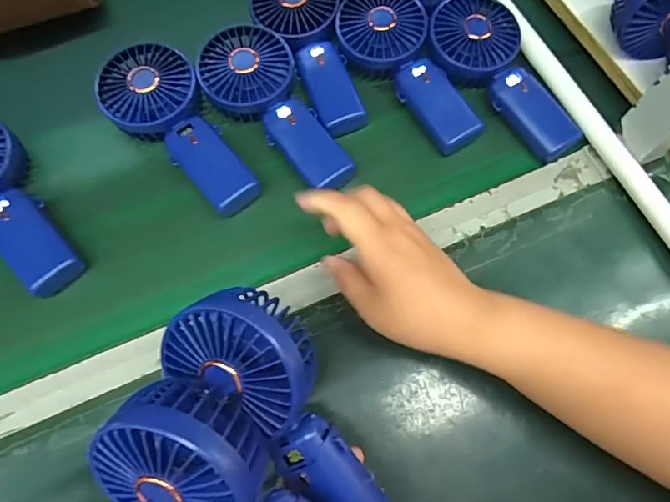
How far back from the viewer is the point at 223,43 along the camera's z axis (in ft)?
1.441

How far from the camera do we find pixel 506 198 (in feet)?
1.364

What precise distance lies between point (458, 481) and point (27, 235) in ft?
1.262

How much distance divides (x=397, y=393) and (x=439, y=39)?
12.61 inches

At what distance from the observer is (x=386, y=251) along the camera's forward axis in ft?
0.975

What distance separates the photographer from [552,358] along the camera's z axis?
28.3 centimetres

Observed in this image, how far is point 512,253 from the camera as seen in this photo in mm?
394

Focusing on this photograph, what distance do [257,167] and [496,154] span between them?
0.759 feet

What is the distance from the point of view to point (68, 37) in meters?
0.515

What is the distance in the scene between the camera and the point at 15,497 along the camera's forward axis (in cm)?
33.9

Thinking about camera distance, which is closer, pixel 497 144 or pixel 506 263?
pixel 506 263

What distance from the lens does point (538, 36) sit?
43.9 centimetres

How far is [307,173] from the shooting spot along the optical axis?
41.2 cm

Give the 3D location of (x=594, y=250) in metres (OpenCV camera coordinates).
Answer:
(0.220, -0.001, 0.393)

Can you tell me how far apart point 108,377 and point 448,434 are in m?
0.264

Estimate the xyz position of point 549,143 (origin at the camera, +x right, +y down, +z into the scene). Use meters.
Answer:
(0.195, -0.098, 0.420)

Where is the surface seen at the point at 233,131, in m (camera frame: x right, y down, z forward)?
(-0.097, -0.115, 0.454)

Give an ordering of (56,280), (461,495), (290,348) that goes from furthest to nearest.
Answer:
(56,280), (461,495), (290,348)

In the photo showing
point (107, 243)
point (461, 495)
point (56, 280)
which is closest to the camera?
point (461, 495)

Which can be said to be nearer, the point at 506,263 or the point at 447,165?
the point at 506,263

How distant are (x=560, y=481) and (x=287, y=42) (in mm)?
432

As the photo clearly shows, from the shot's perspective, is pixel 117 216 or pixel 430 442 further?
pixel 117 216

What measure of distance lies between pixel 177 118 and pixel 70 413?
0.826 ft
